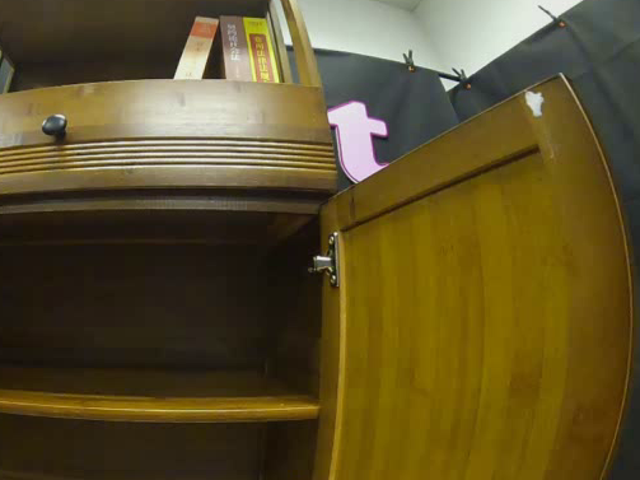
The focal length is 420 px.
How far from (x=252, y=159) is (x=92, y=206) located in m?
0.17

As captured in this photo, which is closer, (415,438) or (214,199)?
(415,438)

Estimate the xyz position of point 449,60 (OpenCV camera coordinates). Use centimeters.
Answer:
(81.8, -112.6, 201.6)

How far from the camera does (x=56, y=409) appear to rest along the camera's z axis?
0.963 ft

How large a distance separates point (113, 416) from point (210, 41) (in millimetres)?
674

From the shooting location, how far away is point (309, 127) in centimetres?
43.7

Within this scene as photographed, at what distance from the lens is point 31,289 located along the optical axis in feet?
1.99

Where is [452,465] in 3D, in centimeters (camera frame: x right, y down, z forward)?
(9.7, 14.7, 21.4)

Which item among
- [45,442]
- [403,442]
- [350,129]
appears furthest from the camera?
[350,129]

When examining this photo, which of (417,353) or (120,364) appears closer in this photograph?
(417,353)

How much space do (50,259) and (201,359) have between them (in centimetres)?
36.1

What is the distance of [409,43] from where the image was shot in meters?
2.08

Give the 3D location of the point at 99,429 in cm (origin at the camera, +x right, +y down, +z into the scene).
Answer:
(-40.4, 41.6, 62.1)

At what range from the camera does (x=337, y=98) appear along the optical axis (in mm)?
1163

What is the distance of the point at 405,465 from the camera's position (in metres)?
0.26

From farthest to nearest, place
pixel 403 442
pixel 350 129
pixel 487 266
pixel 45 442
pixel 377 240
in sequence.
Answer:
pixel 350 129
pixel 45 442
pixel 377 240
pixel 403 442
pixel 487 266

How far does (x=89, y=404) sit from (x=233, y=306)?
411mm

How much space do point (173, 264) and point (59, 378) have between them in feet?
1.08

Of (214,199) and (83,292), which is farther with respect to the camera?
(83,292)

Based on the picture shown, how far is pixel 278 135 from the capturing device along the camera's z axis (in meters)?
0.42

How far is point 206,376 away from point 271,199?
0.35 metres

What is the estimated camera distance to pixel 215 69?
64.1 centimetres

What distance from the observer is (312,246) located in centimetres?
48.6
